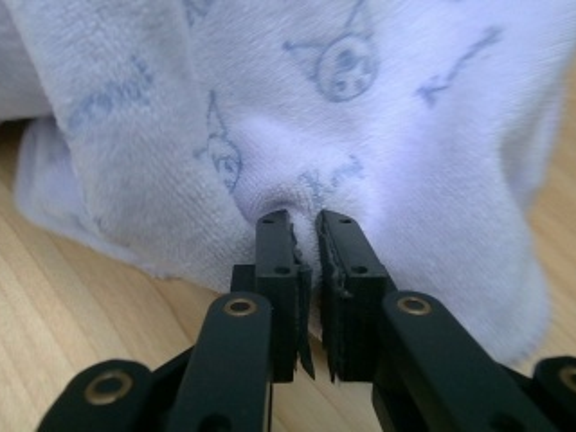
Which would the camera see as farther away: the spot at pixel (564, 296) or the spot at pixel (384, 346)? Answer in a sentence. Answer: The spot at pixel (564, 296) lies farther out.
70 mm — is the towel at (359, 107) closer than that to the camera? Answer: No.
Does the spot at pixel (488, 321) appear closer to the camera than the spot at pixel (49, 153) in this picture? Answer: Yes.
what depth is the spot at pixel (31, 186) at
Answer in a sentence. Answer: It's 128 mm away.
The spot at pixel (26, 240) — depth? Tell me briefly. Answer: About 121 mm from the camera.
At what distance from the camera does the spot at pixel (17, 287) appear? Tell me briefly. Answer: Maybe 114 mm.
Measure the straight-line distance from the spot at pixel (17, 287) to the towel at (359, 107). Tell me briefly. Answer: Approximately 116 mm.
